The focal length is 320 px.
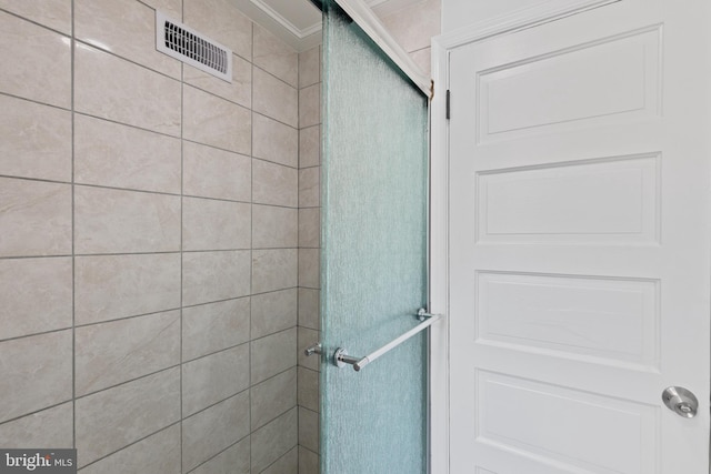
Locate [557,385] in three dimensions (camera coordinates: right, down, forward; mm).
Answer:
(665, 491, 1047)

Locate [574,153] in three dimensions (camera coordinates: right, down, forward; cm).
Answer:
(70, -27, 101)

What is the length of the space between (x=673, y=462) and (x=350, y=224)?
1.14m

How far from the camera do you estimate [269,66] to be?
1.66 m

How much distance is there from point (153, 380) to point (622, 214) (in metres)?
1.71

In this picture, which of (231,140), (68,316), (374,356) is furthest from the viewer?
(231,140)

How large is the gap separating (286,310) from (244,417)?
547 mm

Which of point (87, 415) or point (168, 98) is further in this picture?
point (168, 98)

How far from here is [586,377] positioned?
3.29ft

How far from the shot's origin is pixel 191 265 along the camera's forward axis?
1334 millimetres

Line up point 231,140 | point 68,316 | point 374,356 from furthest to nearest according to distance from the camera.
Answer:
point 231,140, point 68,316, point 374,356

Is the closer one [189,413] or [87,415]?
[87,415]

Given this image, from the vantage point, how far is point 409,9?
4.50ft

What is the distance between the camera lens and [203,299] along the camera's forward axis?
1379 mm

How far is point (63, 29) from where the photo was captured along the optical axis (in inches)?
38.3

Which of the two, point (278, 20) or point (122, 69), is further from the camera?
point (278, 20)

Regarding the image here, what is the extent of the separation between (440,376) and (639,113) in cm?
109

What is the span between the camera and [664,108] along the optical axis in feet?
2.96

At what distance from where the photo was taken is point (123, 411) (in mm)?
1123

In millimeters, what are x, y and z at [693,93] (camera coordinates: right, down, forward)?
(927, -393, 869)

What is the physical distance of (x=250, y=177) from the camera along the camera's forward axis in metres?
1.58

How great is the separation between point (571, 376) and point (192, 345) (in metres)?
1.42

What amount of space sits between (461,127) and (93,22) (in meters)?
1.30
